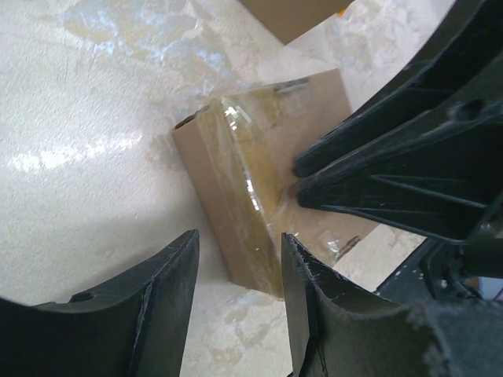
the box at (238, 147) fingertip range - 2 in
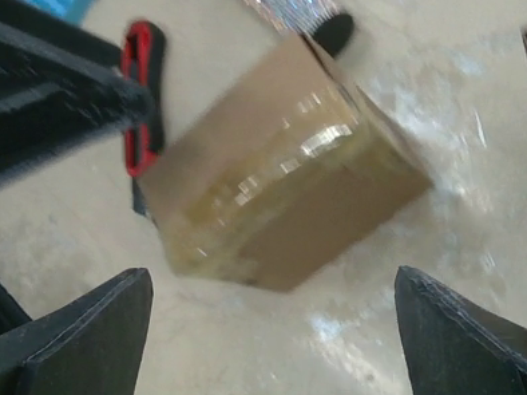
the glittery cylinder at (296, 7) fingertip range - 9 in
